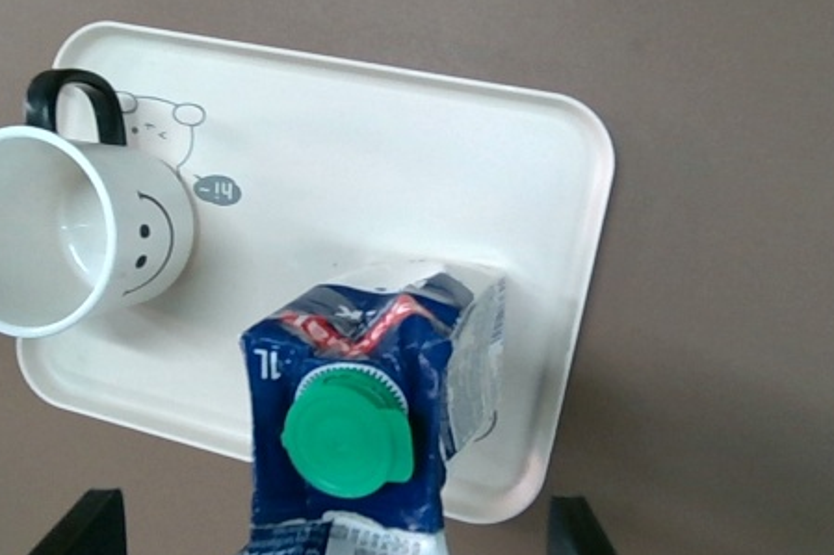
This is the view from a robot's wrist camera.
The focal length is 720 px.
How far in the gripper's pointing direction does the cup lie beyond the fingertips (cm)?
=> 24.7
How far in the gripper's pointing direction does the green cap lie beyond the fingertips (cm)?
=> 1.9
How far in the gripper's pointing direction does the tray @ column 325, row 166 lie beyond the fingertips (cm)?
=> 22.8
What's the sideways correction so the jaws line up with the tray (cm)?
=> left: 2.1
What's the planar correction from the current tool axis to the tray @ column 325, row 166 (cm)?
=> left: 2.1, up: 7.9
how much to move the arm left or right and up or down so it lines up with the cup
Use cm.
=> left: 17.4, up: 4.3
